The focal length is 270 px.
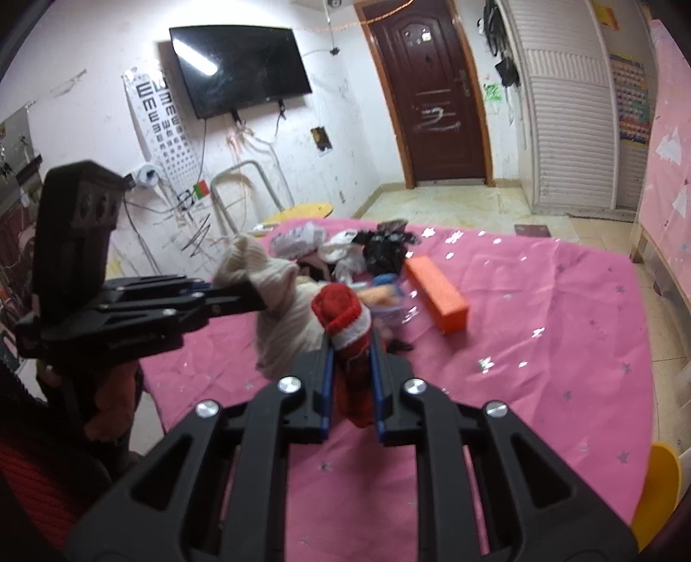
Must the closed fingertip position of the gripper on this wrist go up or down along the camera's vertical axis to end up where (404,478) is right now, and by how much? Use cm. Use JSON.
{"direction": "down", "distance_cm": 8.7}

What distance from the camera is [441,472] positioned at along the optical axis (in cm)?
4.6

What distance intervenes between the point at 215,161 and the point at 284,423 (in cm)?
129.6

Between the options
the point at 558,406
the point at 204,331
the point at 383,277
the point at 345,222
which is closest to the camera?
the point at 558,406

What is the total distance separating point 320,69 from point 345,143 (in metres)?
0.704

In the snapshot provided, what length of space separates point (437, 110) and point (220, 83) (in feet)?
6.264

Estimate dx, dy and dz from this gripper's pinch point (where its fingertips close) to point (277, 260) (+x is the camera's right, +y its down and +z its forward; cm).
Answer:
(-5.0, -4.5, 4.4)

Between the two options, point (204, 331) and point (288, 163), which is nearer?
point (204, 331)

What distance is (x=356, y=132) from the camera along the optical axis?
2239mm

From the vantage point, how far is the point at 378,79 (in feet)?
6.532

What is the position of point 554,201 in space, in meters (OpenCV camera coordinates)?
(1.523, -0.530, 1.496)

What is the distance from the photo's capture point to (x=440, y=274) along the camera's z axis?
9.28 inches

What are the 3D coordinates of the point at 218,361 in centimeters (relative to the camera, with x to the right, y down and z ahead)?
(-14.0, 9.4, 24.7)

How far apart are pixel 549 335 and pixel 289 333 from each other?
0.203 m

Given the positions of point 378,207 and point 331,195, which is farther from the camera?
point 378,207

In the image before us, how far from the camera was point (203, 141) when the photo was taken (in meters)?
0.978

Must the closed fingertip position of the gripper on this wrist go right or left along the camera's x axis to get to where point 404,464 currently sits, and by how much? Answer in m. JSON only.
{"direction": "right", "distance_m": 0.032}

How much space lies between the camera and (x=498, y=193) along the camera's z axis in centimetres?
205.8

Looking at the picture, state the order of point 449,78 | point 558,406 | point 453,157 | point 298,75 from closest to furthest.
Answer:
point 558,406 → point 298,75 → point 449,78 → point 453,157

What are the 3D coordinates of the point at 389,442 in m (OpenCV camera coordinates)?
(0.012, 0.051, 0.069)

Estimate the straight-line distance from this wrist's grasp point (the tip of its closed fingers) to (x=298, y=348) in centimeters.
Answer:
5.8

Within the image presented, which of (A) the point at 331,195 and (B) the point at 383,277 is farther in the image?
(A) the point at 331,195

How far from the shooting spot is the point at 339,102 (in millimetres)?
1960

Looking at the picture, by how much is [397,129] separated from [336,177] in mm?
874

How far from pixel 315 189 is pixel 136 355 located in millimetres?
1791

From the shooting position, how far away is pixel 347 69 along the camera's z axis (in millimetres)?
2004

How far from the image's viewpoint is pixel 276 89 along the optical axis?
48.90 inches
